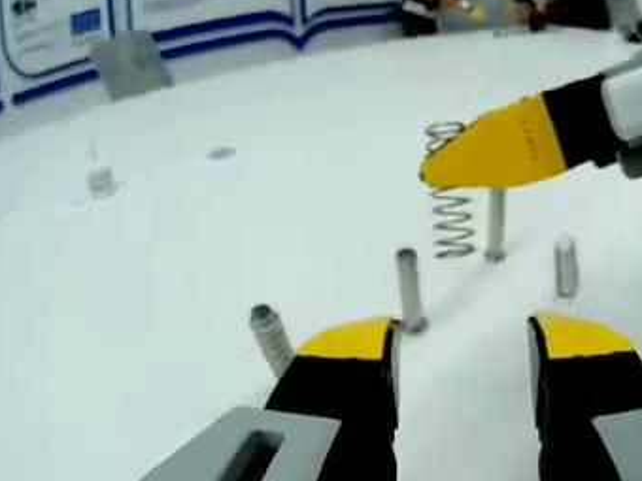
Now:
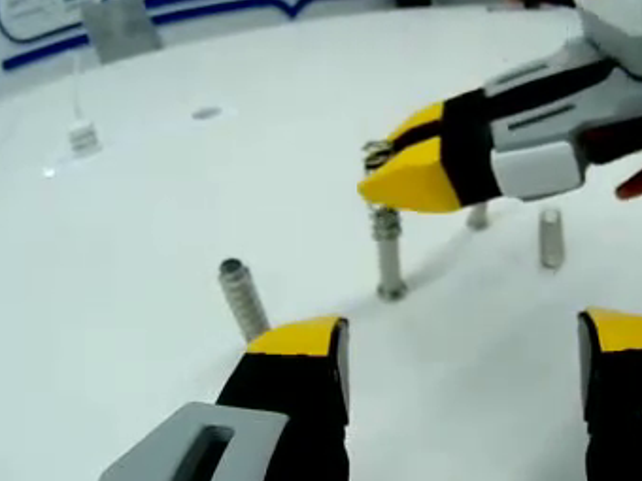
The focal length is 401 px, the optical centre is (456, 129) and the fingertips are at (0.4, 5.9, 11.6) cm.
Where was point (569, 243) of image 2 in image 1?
[583, 269]
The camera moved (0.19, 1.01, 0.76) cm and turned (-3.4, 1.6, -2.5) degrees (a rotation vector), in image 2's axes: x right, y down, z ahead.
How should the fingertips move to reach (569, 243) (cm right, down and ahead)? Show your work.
Same point in image 1: (583, 269)
Lens distortion: too large to triangulate
Estimated depth ≈ 26.4 cm
Right of the camera ≈ 7.9 cm
Down from the camera ≈ 7.9 cm
From the fingertips = (right, down, depth) - fingertips = (7.9, 7.9, 26.4) - (0.4, 5.9, 11.6) = (7.5, 2.0, 14.8) cm
If I closed now, would that point be between the fingertips? no
